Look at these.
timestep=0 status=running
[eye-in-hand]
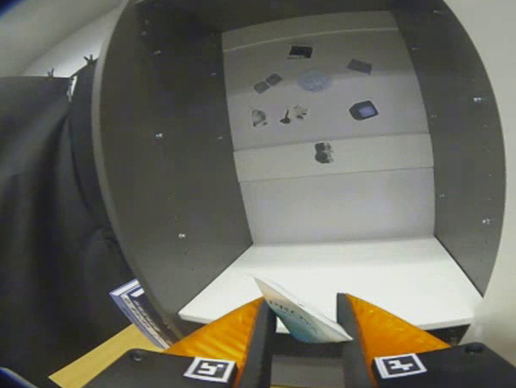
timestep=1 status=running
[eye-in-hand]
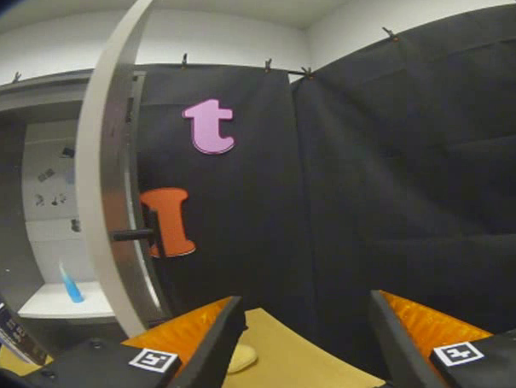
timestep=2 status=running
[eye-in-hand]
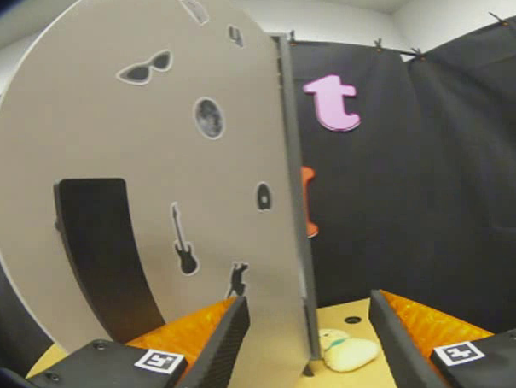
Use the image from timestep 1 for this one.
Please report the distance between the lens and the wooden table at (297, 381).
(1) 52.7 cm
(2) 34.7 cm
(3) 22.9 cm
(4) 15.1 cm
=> (1) 52.7 cm
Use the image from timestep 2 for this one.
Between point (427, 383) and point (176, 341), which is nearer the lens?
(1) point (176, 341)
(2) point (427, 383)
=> (2) point (427, 383)
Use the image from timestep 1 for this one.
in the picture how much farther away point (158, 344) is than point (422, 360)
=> 2.6 cm
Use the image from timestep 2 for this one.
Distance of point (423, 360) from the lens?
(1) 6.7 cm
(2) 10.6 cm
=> (1) 6.7 cm
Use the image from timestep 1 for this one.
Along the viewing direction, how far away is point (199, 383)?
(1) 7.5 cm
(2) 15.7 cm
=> (1) 7.5 cm
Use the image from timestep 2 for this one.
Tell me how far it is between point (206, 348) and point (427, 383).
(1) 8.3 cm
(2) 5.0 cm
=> (1) 8.3 cm
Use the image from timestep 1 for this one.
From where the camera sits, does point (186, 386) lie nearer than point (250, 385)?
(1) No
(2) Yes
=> (2) Yes
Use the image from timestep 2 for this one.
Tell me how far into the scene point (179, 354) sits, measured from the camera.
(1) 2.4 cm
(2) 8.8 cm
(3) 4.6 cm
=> (2) 8.8 cm
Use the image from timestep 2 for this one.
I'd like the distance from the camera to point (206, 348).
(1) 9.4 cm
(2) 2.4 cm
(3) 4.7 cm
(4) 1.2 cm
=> (1) 9.4 cm
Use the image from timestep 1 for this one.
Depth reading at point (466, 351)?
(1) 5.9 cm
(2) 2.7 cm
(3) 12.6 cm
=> (1) 5.9 cm
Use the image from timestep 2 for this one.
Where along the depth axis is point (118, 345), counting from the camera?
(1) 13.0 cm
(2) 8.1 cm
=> (2) 8.1 cm
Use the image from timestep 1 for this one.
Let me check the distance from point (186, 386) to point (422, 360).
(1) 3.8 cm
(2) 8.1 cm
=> (2) 8.1 cm
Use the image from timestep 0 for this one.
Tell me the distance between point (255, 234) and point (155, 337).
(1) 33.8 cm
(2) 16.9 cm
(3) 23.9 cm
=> (1) 33.8 cm
